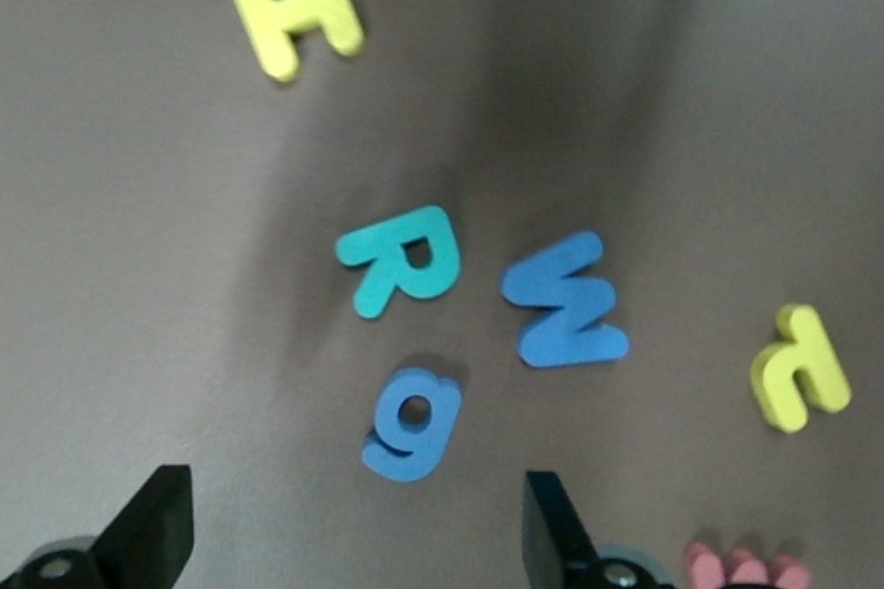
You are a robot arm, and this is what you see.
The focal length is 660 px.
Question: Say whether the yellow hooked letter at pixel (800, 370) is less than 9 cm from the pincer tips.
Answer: no

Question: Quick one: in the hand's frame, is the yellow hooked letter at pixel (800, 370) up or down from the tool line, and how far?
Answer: up 2.6 cm

